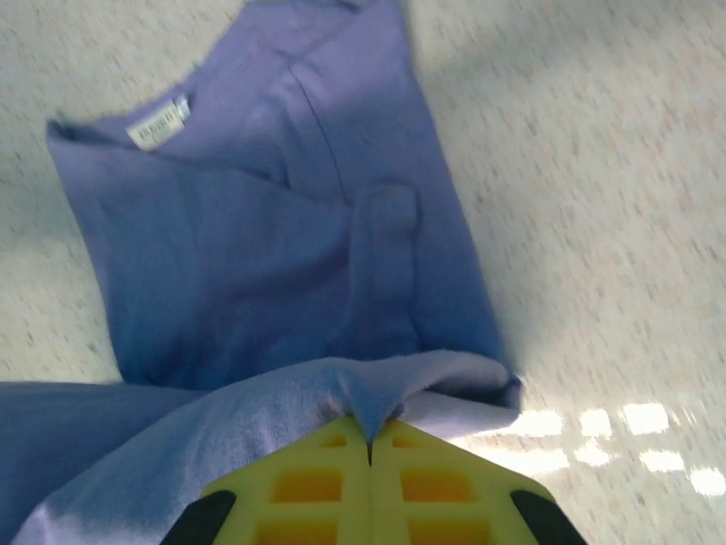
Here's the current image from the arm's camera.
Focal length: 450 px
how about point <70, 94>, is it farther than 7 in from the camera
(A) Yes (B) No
(A)
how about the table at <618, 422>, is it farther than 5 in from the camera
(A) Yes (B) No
(A)
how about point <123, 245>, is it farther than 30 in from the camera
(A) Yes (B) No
(B)
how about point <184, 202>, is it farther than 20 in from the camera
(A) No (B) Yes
(A)
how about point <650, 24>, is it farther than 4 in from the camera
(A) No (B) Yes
(B)
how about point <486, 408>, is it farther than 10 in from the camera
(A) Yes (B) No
(B)
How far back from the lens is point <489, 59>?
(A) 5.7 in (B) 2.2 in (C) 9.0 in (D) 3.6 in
(C)
